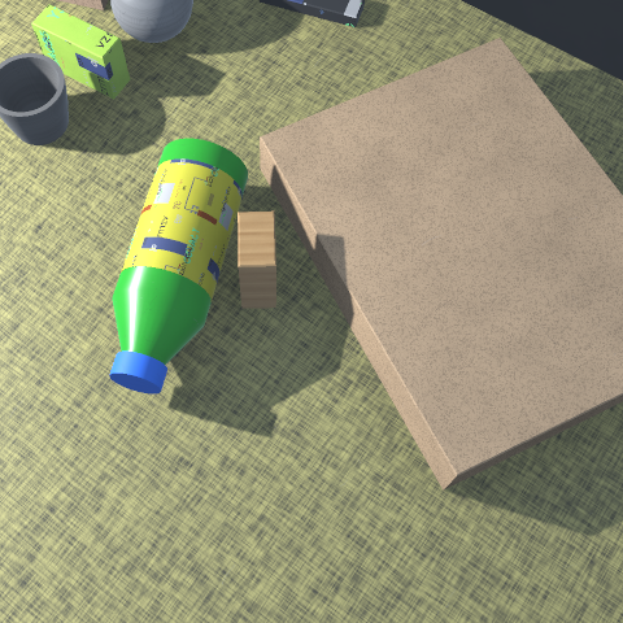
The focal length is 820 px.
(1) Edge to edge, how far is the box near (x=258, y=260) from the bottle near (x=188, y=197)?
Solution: 0.6 centimetres
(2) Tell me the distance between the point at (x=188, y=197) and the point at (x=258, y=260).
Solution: 5.8 centimetres
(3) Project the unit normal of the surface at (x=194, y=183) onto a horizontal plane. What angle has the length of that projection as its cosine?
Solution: 82°
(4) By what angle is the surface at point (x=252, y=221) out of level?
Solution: 0°
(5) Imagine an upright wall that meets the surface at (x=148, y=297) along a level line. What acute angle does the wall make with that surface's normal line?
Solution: 26°
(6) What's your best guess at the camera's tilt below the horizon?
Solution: 66°
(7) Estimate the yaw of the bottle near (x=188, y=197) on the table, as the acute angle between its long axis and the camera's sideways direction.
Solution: 78°
